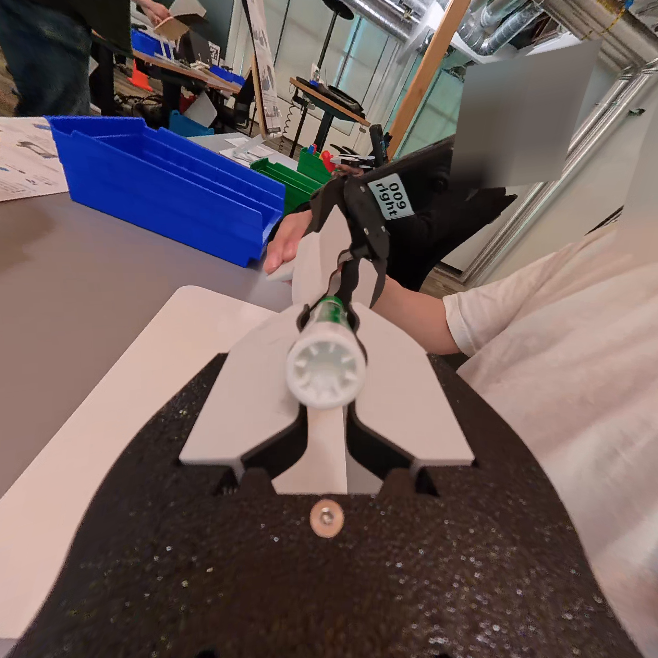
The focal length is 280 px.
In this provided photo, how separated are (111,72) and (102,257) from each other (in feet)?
11.317

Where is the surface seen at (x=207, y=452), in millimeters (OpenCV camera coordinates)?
(-28, 28, 64)

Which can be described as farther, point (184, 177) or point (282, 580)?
point (184, 177)

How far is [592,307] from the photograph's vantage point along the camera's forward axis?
280 millimetres

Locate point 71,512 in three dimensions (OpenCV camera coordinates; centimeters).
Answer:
(-16.1, 11.4, 17.2)

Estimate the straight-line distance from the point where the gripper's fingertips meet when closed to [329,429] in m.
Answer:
0.192

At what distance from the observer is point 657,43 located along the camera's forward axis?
2.347m

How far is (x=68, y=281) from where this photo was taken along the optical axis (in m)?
0.300

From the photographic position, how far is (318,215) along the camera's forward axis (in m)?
0.181

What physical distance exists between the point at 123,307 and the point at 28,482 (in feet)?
0.595

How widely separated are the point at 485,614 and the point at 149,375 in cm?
29.1

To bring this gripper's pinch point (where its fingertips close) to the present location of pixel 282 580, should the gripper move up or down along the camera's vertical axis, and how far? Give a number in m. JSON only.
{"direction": "down", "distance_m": 0.049}

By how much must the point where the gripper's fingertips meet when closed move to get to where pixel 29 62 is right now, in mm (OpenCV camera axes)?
(-1078, -948, 852)

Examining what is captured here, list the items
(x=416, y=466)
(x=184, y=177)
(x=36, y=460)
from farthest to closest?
(x=184, y=177)
(x=36, y=460)
(x=416, y=466)

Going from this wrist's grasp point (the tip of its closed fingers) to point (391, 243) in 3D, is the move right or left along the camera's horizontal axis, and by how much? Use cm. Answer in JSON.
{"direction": "right", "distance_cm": 25.2}

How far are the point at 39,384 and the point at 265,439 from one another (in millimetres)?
262

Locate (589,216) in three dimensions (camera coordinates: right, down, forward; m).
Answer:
(2.595, -1.118, 2.749)

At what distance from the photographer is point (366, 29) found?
16.274 feet

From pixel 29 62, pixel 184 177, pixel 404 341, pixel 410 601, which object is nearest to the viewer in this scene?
pixel 410 601

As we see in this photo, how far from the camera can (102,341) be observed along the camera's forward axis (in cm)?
26.6

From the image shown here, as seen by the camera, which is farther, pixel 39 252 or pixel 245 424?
pixel 39 252

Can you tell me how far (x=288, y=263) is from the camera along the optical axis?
19.8cm

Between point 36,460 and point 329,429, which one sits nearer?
point 36,460

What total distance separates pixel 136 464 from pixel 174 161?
651 millimetres

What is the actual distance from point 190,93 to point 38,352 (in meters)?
4.492

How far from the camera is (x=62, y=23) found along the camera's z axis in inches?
38.09

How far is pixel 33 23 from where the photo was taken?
3.053 feet
